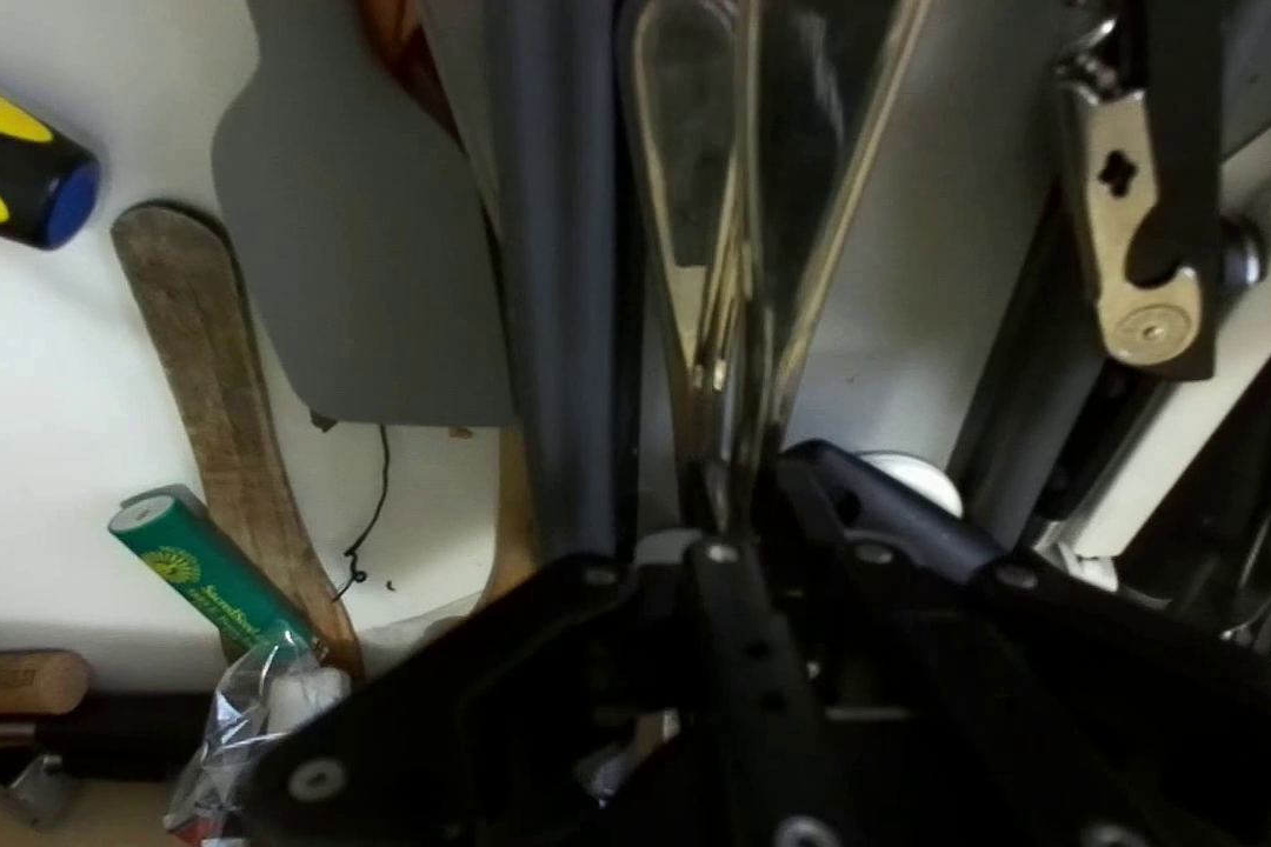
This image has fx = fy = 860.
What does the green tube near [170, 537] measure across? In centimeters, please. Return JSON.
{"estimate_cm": 2.2}
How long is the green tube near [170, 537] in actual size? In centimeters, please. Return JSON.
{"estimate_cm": 5.9}
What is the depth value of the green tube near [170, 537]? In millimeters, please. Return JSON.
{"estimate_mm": 249}
